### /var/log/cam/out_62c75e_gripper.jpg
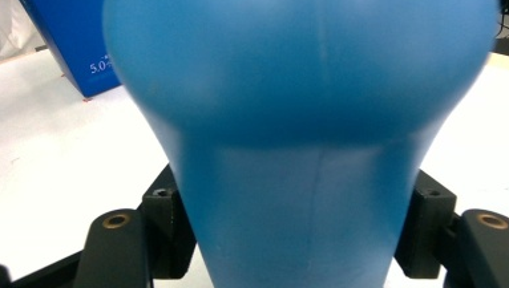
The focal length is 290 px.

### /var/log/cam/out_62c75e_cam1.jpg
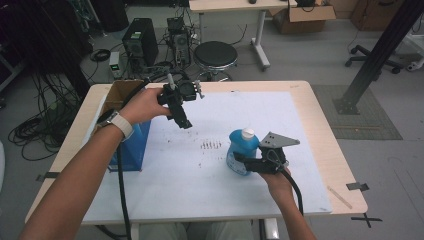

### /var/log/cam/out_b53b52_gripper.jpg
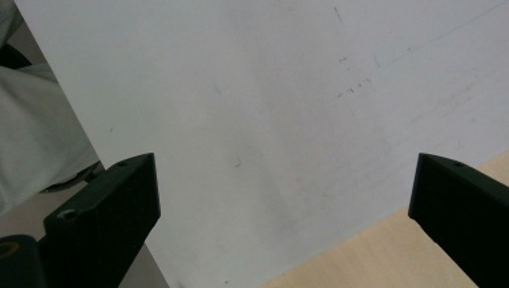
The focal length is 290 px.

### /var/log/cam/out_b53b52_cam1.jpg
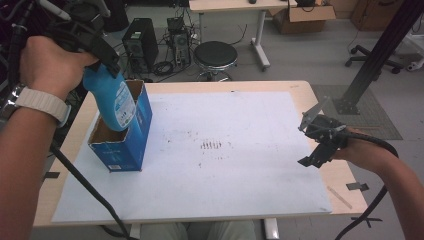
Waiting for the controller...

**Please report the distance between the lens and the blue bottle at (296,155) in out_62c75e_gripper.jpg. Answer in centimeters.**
4.5 cm

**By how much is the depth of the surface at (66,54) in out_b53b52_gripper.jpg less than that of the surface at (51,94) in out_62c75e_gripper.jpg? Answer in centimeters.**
11.7 cm

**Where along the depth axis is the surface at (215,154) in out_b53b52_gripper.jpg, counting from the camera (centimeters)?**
24.5 cm

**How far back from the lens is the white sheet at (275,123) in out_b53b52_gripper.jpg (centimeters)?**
24.9 cm

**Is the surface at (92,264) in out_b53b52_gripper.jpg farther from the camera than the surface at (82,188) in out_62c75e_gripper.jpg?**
No

